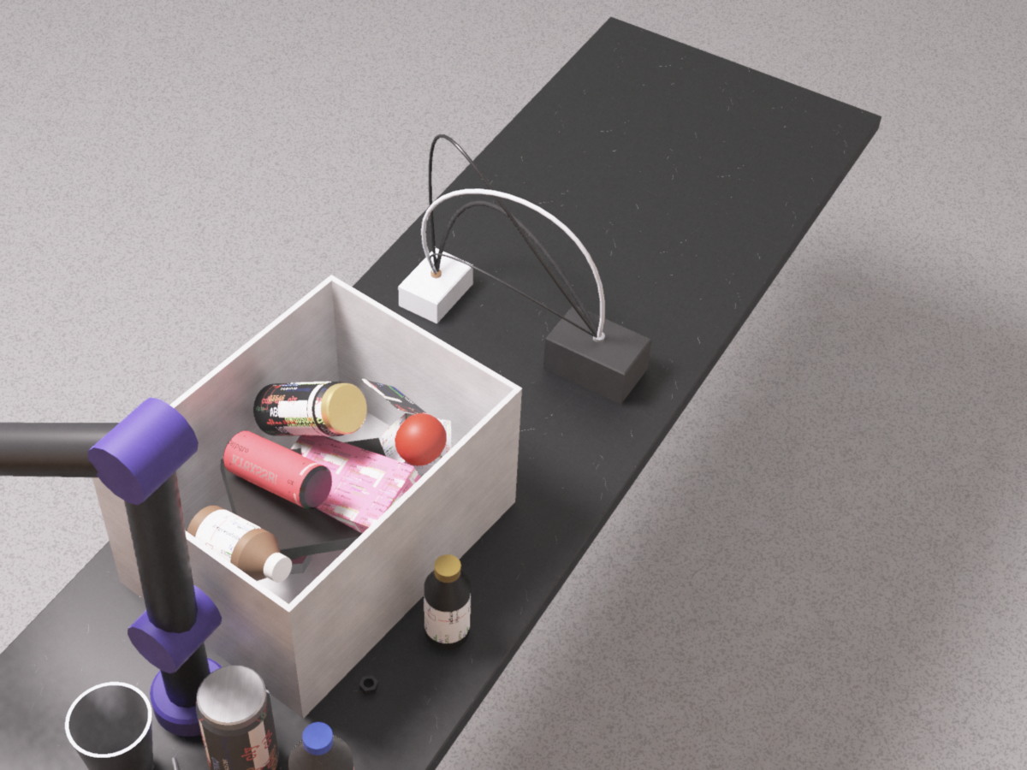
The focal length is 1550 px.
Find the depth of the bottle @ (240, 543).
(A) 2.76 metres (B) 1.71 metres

B

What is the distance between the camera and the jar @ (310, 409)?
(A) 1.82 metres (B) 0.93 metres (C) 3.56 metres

A

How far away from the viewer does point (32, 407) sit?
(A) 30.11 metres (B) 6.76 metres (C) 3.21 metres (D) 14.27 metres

C

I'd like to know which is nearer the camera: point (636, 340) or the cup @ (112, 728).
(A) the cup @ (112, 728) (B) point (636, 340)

A

